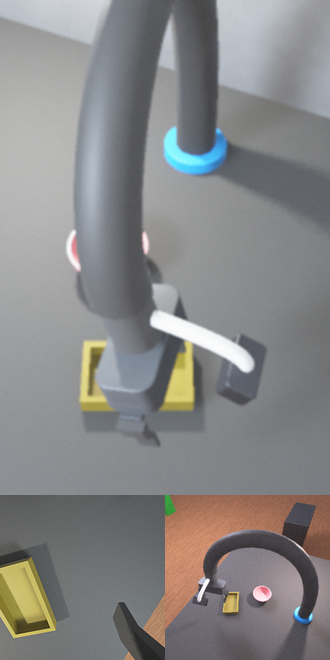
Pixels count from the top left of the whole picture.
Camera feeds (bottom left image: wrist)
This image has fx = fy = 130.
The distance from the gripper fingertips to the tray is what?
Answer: 12.4 cm.
